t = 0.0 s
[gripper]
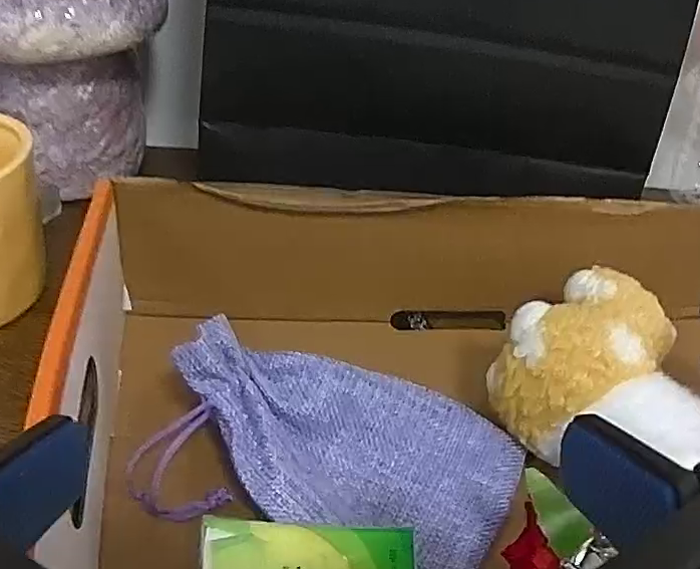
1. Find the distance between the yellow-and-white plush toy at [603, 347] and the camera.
Approx. 27.2 centimetres
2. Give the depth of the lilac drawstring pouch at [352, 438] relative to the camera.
Approx. 27.6 centimetres
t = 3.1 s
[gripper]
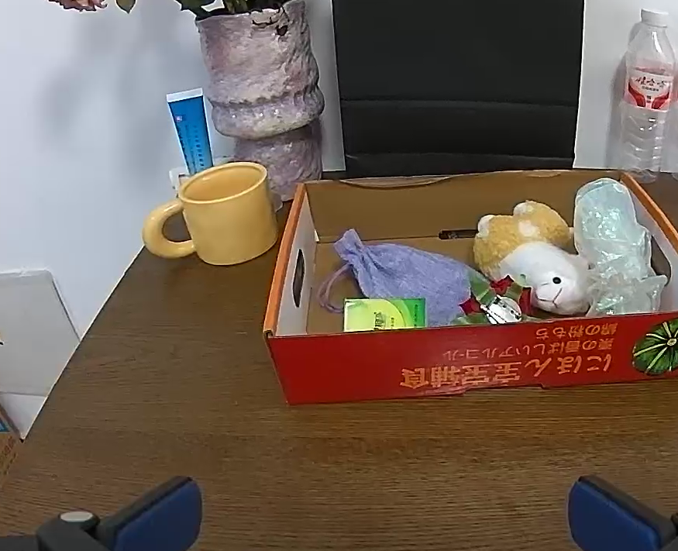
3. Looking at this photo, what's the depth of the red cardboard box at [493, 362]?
Approx. 38.8 centimetres
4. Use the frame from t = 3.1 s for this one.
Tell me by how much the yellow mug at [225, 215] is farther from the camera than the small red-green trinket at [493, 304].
Approx. 14.0 centimetres
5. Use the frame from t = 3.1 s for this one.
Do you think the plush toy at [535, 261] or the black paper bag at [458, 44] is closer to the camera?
The plush toy
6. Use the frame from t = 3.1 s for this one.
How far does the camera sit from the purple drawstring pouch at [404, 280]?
Approx. 51.1 centimetres
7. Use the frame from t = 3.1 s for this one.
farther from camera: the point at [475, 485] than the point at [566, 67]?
Nope
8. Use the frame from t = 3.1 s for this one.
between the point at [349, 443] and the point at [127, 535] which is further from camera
The point at [349, 443]
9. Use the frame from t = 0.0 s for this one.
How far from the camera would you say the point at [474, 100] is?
Approx. 38.1 centimetres
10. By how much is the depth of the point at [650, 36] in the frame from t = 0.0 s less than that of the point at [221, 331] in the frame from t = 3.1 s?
15.6 centimetres
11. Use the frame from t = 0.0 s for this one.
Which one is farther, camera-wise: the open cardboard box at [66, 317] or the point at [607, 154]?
The point at [607, 154]
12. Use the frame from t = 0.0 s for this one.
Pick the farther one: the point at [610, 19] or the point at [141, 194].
The point at [610, 19]
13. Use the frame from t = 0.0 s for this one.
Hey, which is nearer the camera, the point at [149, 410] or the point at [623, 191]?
The point at [149, 410]
